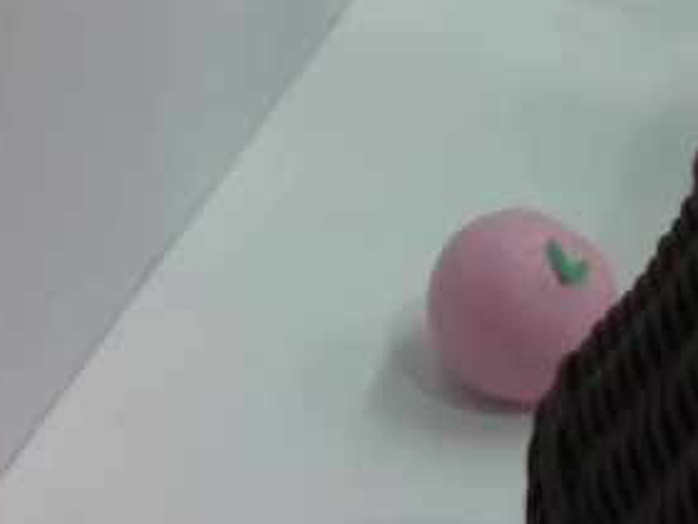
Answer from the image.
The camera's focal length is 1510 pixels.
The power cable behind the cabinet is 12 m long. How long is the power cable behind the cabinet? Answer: 12 m
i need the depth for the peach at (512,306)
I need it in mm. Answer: It's 529 millimeters away.
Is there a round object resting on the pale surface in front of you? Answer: Yes, a round object is resting on the pale surface.
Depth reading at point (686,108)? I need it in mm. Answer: Roughly 748 millimeters from the viewpoint.
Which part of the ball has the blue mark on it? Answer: The mark is green, not blue, and it's on the upper right part of the ball.
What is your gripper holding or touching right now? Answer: You don't appear to be holding anything, though your dark ribbed finger overlaps the ball in view, so I can't tell whether it's touching it.
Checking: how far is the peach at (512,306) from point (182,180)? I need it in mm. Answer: Around 159 millimeters, point to point.
